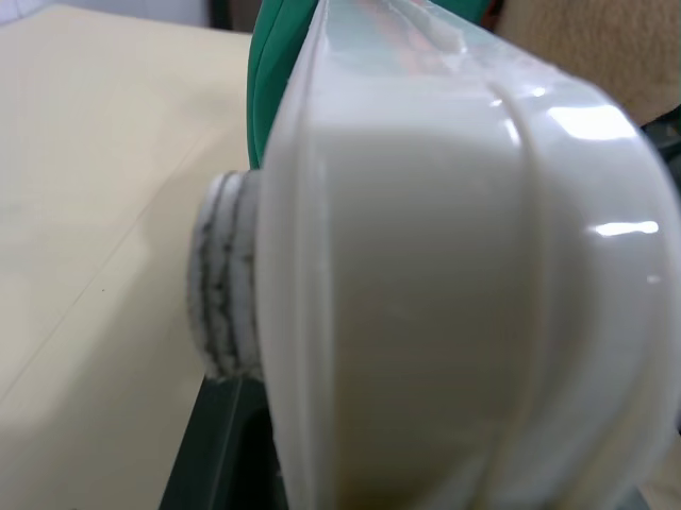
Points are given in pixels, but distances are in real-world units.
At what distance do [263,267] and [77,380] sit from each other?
0.892 ft

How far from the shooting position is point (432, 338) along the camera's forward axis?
6.6 cm

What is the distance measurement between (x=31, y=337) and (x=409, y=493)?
0.313m

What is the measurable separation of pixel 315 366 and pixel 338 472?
0.021 meters

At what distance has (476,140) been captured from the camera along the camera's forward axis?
6.8cm

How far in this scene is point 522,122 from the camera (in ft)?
0.232

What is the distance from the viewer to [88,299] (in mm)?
320

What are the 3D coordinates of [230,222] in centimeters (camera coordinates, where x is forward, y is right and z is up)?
(7.1, -1.9, 0.6)

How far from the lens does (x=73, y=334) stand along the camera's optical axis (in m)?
0.298

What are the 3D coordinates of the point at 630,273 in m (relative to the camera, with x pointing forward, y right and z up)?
(0.066, 0.046, -0.003)

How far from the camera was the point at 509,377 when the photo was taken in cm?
6.8

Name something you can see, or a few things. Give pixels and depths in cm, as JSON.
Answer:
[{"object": "box", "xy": [447, 299], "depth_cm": 6.6}]

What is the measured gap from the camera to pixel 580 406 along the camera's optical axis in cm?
6.8

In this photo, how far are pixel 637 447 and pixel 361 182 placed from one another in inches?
2.66

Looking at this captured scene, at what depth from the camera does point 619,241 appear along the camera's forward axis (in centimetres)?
6.7
